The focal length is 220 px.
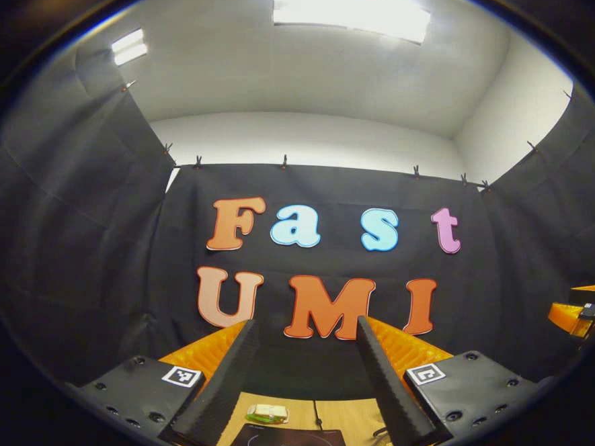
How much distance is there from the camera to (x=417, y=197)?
939mm

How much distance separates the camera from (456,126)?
1.859 meters

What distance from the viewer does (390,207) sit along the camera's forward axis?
0.927 metres

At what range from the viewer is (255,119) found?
2.160 metres

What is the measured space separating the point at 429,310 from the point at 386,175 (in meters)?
0.765

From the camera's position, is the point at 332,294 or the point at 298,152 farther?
the point at 298,152

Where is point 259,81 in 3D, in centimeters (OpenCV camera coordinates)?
(-41.7, -171.4, 180.2)

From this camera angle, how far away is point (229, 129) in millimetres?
2133

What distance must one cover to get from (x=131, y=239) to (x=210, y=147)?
165.4 cm

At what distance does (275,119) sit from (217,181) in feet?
4.940

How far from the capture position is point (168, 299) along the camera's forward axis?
82.9 cm

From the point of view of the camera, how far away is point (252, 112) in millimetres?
2213

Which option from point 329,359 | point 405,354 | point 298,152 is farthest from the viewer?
point 298,152

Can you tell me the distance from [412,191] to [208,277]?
3.522 feet

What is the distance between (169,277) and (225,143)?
5.776ft

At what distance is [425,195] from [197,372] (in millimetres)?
1137

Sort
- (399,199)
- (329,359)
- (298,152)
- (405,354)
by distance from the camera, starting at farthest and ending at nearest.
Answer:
(298,152), (399,199), (329,359), (405,354)

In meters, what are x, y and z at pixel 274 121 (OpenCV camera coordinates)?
(-0.258, -1.287, 2.141)

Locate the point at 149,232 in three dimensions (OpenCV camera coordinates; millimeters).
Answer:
(-752, 56, 907)

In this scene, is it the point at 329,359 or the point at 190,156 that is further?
the point at 190,156

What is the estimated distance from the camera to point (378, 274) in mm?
799

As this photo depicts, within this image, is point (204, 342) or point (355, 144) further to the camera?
point (355, 144)

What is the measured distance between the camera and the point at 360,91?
1.783 m
